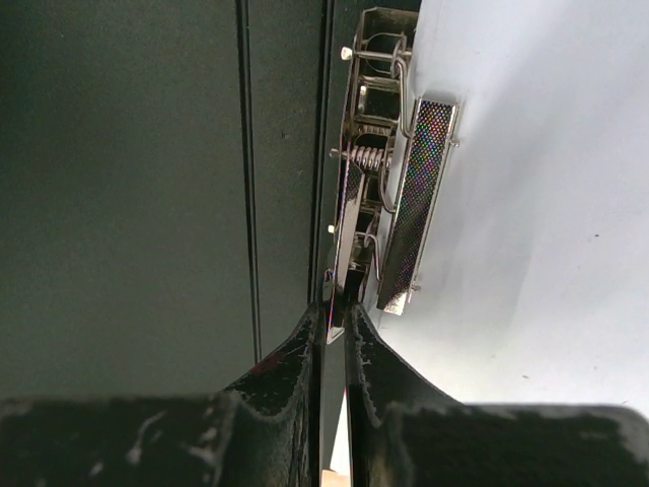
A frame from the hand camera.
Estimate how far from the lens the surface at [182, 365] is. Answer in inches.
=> Roughly 8.8 in.
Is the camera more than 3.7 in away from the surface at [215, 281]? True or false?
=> True.
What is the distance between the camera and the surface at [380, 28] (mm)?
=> Roughly 119 mm.
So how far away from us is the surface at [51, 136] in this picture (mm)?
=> Roughly 157 mm.
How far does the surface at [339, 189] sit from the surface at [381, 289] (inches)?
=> Roughly 1.7 in.
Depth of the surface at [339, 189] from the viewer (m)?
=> Roughly 0.141 m.
